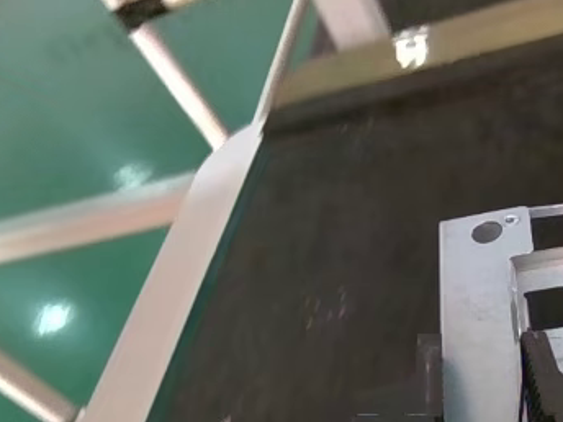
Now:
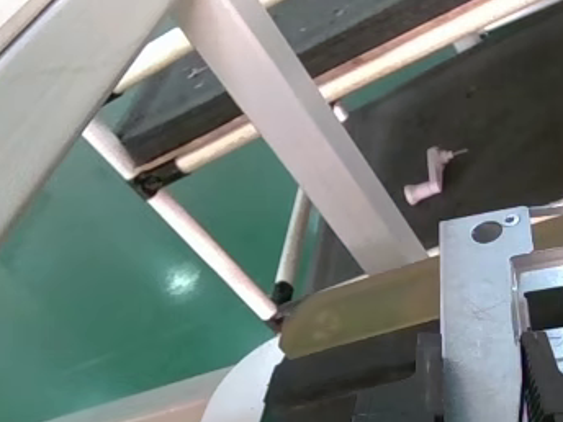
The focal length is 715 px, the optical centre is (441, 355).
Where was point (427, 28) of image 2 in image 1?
out of view
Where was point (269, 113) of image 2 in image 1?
out of view
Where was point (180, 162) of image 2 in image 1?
out of view
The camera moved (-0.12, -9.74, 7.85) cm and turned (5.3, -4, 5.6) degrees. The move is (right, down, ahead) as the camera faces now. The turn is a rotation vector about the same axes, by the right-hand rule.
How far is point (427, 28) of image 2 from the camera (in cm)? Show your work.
Same point in image 1: out of view, so can't triangulate
Depth: about 72.1 cm
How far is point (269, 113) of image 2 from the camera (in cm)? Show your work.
Same point in image 1: out of view, so can't triangulate
Depth: about 35.4 cm
